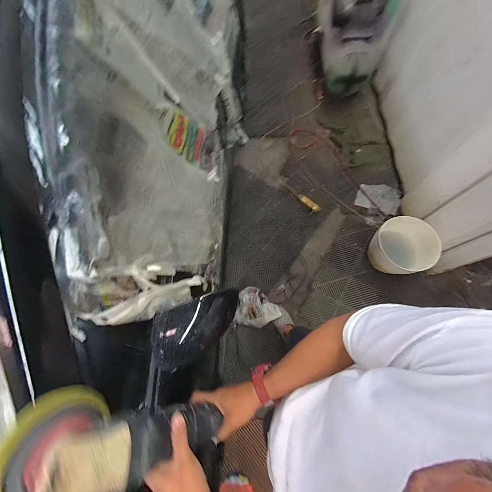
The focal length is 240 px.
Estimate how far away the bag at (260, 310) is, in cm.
148.2
